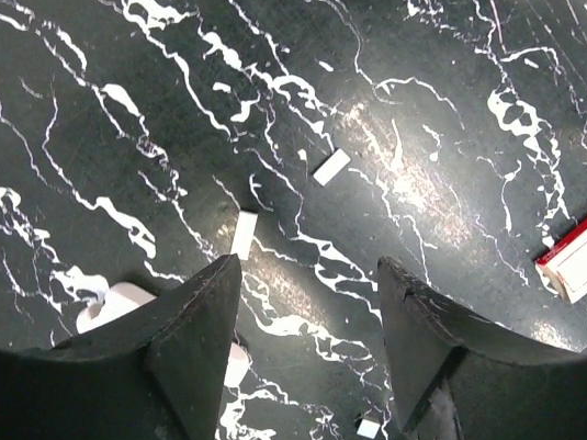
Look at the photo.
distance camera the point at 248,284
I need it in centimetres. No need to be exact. Maybe 30 centimetres.
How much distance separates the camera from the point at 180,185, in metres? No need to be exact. I'd estimate 0.29 metres.
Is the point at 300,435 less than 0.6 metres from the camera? yep
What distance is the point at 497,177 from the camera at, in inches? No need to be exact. The depth is 12 inches.
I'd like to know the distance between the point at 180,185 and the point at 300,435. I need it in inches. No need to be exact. Around 8 inches.
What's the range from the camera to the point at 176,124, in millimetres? 281 millimetres.
